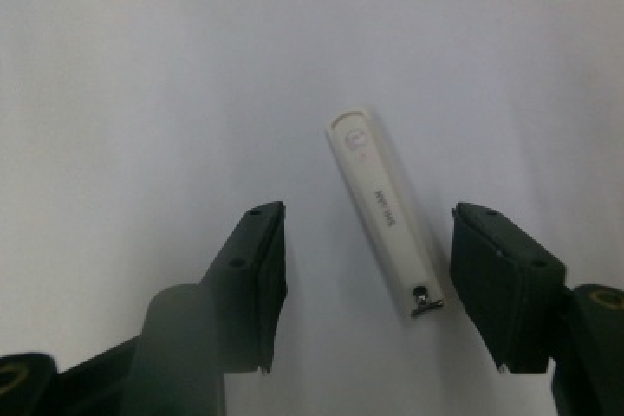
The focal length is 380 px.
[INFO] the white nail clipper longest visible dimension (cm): 7.0
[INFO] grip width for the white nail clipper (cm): 1.4
